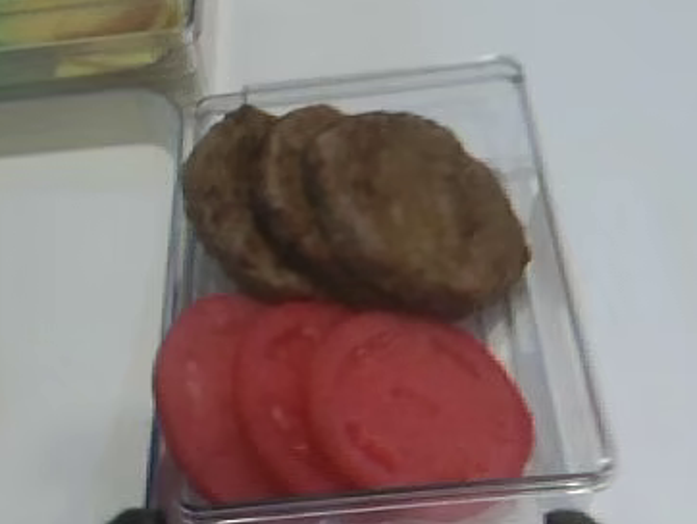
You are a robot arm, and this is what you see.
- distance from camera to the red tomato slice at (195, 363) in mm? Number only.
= 300
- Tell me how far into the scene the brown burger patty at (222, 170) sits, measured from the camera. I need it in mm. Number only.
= 346
